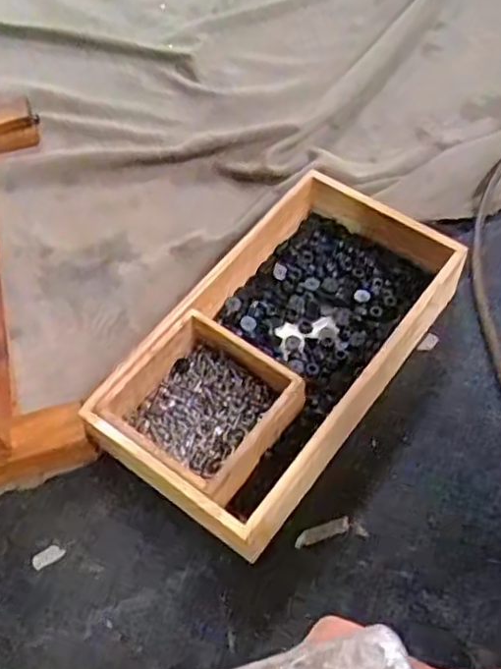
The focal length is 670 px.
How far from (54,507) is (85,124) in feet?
1.86

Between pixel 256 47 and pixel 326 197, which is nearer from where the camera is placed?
pixel 326 197

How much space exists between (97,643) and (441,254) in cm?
48.8

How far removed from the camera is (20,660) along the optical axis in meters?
0.58

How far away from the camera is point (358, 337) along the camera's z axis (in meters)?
0.69

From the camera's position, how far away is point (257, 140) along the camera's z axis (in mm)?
835

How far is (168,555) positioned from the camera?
0.61 m

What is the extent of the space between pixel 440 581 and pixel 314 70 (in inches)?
26.18

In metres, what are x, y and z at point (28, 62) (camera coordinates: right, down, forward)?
(-0.331, -0.407, 1.032)

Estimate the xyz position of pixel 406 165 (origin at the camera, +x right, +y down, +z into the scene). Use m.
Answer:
(0.188, -0.204, 0.810)

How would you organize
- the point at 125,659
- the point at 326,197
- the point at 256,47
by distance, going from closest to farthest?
the point at 125,659
the point at 326,197
the point at 256,47

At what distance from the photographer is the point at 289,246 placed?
0.75 metres

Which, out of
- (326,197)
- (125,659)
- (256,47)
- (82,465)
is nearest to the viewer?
(125,659)

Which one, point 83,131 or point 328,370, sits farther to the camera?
point 83,131

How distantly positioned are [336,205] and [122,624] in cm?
47.0

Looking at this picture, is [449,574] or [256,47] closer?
[449,574]

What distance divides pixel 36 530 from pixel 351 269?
40.9 centimetres

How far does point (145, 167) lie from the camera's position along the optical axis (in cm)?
86.7

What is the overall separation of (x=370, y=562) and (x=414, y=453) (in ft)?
0.36

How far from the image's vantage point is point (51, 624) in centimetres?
59.1

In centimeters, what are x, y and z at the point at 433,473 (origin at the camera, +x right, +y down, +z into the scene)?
(17.4, 13.2, 62.5)

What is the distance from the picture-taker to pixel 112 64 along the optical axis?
100.5cm

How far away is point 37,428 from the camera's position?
0.65 metres
